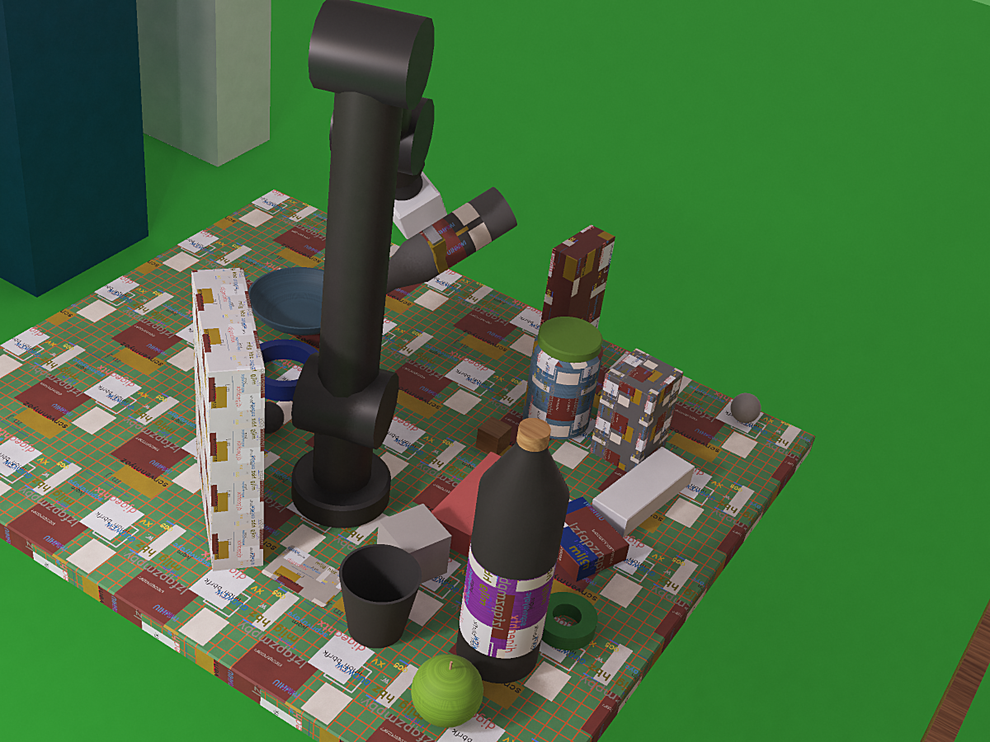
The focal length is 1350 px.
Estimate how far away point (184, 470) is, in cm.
160.1
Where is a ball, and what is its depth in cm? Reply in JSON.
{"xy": [745, 407], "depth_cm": 176.6}
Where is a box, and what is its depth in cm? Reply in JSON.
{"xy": [229, 416], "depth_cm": 135.1}
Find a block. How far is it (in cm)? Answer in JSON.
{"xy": [418, 539], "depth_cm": 147.2}
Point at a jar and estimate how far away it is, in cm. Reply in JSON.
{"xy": [563, 375], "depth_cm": 165.2}
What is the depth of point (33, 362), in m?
1.728
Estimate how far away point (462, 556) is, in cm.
154.0
